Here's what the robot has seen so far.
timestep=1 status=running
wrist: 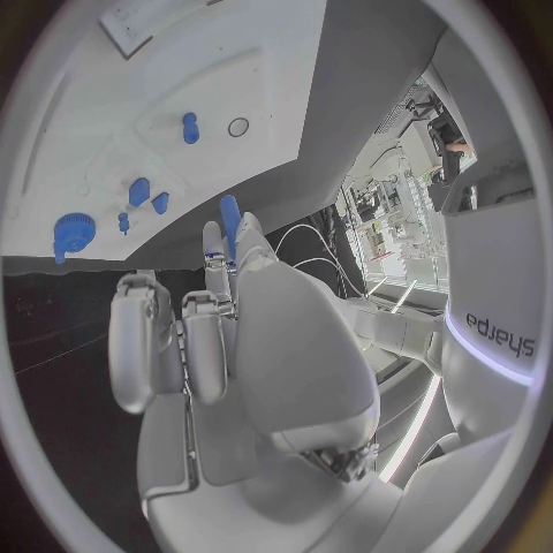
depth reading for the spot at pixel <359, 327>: 14.7 in
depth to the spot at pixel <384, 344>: 13.5 in
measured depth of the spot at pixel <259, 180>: 10.5 in
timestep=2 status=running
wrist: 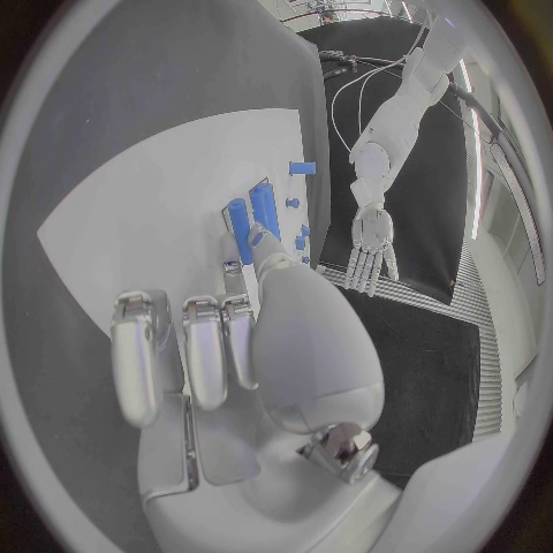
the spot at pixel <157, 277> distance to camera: 3.8 in
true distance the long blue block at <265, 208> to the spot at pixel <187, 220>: 3.2 in
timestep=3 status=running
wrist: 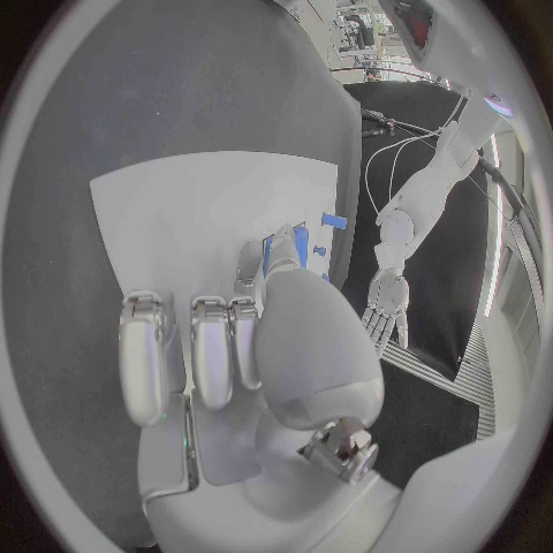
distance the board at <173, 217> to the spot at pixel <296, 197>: 6.2 in
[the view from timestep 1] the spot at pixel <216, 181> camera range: 8.2 in
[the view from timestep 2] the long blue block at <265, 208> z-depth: 6.2 in
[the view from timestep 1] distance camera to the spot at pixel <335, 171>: 13.4 in
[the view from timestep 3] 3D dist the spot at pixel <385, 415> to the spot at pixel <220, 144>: 43.3 in
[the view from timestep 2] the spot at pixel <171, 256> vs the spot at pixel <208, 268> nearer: the spot at pixel <171, 256>
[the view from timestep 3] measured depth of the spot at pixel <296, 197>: 7.9 in
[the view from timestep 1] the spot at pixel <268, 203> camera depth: 15.2 in
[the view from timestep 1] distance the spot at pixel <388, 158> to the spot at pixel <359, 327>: 123.7 in
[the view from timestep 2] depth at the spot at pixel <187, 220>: 4.4 in
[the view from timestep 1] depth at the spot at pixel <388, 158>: 80.9 in
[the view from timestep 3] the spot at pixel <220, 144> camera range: 4.1 in
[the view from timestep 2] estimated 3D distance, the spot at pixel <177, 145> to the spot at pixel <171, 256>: 2.8 in
